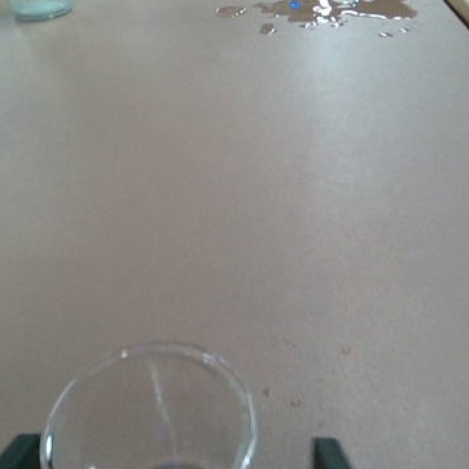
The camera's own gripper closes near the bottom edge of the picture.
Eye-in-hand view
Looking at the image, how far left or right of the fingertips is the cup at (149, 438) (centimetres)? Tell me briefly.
About 1.0 centimetres to the left.

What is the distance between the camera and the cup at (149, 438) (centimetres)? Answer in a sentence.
I'd estimate 15.7 centimetres.

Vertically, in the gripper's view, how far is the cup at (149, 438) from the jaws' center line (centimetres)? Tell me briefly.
A correction of 0.7 centimetres up.

